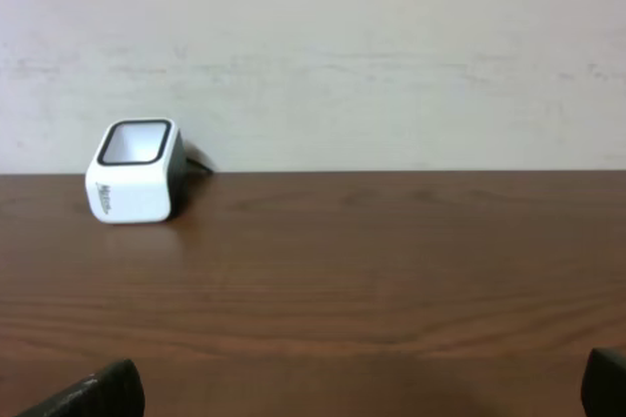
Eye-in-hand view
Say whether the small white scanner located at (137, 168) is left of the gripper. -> Yep
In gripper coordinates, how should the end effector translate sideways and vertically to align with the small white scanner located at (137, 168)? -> Left 23.5 cm, down 5.3 cm
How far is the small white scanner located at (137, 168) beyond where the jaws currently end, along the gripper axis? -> Around 37.8 cm
